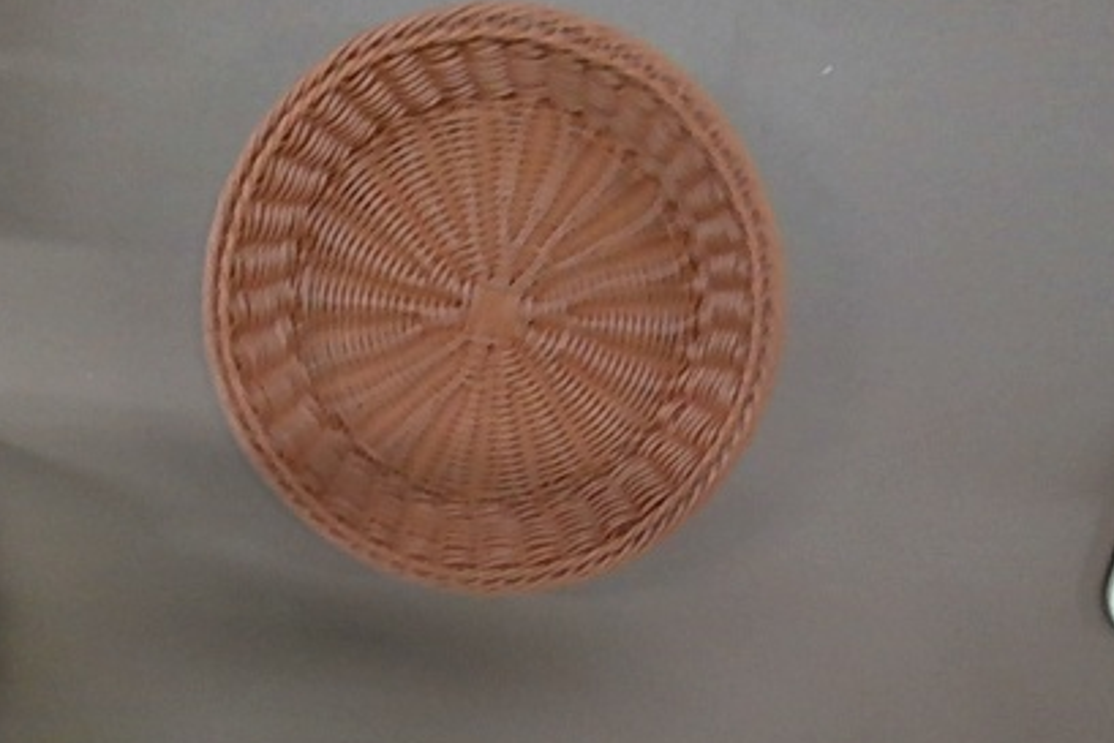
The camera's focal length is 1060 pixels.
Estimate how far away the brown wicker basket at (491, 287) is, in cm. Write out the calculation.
Actual size ≈ 29.1 cm
Edge pixels: (290, 502), (700, 92)
Size in the image = √((700 - 290)² + (502 - 92)²) = 580 px
Distance = focal length · actual size / size in the image = 1060 · 29.1 / 580 = 53.2 cm
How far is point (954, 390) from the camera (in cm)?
60.6
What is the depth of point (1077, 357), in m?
0.60
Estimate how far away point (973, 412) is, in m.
0.61
